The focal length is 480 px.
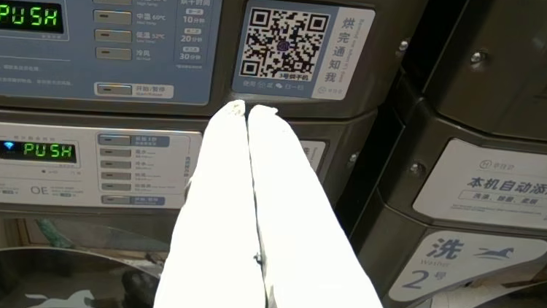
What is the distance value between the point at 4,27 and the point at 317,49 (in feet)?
0.786

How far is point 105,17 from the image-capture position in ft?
1.099

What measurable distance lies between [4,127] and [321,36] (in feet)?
0.901

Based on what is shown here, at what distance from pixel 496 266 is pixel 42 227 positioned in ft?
1.756

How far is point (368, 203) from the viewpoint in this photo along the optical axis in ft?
2.040

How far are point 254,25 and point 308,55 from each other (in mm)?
55

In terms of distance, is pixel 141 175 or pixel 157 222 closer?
pixel 141 175

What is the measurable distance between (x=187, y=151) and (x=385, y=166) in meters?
0.249

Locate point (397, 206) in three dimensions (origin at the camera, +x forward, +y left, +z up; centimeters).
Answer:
(57.5, -13.8, -5.9)

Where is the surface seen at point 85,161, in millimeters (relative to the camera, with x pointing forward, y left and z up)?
(426, 172, -7)

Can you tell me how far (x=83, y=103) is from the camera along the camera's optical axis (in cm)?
38.1

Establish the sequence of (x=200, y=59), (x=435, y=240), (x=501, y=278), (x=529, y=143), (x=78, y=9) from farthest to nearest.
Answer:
(x=501, y=278) > (x=435, y=240) > (x=529, y=143) > (x=200, y=59) > (x=78, y=9)

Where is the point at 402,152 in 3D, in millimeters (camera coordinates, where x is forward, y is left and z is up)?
(548, -137, 2)

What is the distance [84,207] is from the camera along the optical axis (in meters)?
0.467

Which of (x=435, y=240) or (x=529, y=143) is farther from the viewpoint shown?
(x=435, y=240)

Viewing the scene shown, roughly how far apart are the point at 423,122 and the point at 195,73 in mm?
248

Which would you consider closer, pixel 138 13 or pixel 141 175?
pixel 138 13

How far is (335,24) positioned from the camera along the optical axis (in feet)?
1.262

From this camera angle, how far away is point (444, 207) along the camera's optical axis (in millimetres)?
553

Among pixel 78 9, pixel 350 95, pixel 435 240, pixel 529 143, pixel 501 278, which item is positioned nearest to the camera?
pixel 78 9

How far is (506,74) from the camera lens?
0.446 metres

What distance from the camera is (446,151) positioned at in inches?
20.05

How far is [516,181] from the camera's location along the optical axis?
0.530m
